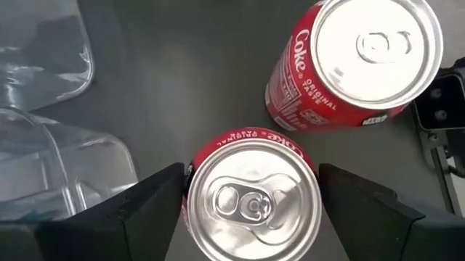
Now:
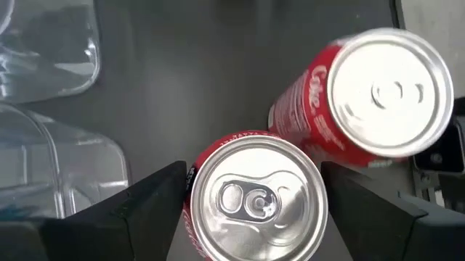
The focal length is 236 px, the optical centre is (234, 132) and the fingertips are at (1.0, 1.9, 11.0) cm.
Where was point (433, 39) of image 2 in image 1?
out of view
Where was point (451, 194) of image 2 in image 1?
[460, 148]
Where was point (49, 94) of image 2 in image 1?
[51, 100]
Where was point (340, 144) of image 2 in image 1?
[331, 105]
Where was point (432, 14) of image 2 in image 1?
out of view
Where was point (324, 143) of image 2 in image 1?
[315, 106]
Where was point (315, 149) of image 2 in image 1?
[308, 115]
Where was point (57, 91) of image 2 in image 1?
[56, 97]
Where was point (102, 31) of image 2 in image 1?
[91, 35]
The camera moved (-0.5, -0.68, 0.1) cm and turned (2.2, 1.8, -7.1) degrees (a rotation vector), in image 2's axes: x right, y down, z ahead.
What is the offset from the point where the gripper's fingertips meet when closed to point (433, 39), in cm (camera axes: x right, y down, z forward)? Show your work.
Same point in image 1: out of view, so can't triangulate
Depth by eye ≈ 21.3 cm
Right of the camera ≈ 18.2 cm
Down from the camera ≈ -8.6 cm
Offset = (right, down, depth) − fingertips = (18.2, -8.6, 21.3) − (1.0, 1.9, 11.0) = (17.2, -10.5, 10.3) cm
If I closed now, would that point be between the fingertips? no
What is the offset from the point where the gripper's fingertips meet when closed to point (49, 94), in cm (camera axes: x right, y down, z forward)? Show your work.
Same point in image 1: (51, 100)
Lens distortion: small
With the camera's turn undone = (51, 100) rotated by (-2.2, -1.8, 7.1) degrees = (45, 85)
Shift in y = 85 − 94 = -9 px, too small to triangulate
Depth by eye ≈ 19.6 cm
Right of the camera ≈ -15.6 cm
Down from the camera ≈ -3.2 cm
Offset = (right, down, depth) − fingertips = (-15.6, -3.2, 19.6) − (1.0, 1.9, 11.0) = (-16.6, -5.1, 8.6) cm
If I closed now, would that point be between the fingertips? no
